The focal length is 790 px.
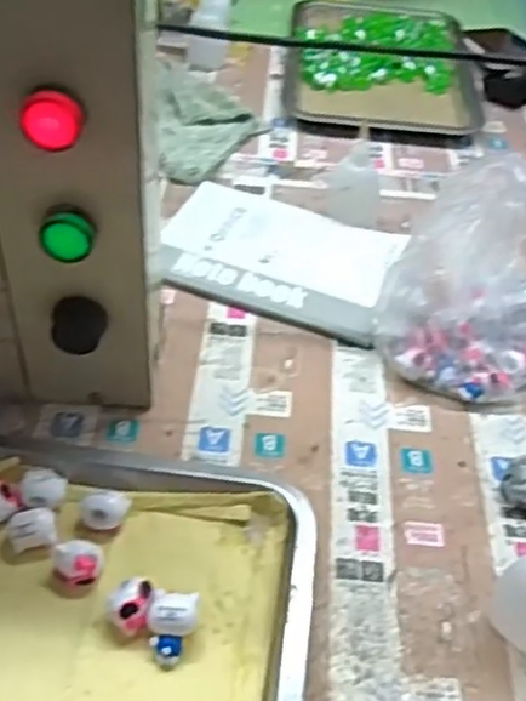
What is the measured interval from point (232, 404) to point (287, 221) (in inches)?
8.35

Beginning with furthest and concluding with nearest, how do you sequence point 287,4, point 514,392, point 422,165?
point 287,4 → point 422,165 → point 514,392

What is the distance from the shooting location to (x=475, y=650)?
1.372 feet

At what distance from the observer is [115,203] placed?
16.19 inches

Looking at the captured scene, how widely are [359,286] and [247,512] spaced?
22.3cm

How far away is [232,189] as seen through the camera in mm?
700

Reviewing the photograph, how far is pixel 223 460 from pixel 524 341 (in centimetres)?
24.1

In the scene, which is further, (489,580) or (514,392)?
(514,392)

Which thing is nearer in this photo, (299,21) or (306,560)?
(306,560)

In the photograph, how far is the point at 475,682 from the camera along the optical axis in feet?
1.33

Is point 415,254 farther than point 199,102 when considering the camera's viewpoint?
No

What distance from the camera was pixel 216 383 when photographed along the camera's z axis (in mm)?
537

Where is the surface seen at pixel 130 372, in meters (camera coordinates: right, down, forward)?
(-0.083, 0.014, 0.490)

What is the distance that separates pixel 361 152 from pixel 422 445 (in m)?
0.26

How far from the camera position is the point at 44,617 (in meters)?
0.41

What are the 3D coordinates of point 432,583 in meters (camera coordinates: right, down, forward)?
(0.095, 0.131, 0.444)

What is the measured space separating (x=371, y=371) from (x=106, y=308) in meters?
0.20

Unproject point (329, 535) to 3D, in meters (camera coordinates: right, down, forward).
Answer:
(0.039, 0.108, 0.461)

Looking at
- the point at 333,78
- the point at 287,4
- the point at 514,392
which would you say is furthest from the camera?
the point at 287,4

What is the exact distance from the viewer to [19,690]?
0.38m

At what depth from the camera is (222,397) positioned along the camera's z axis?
1.736 ft

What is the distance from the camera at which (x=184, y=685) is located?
386 millimetres

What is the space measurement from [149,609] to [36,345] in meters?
0.18
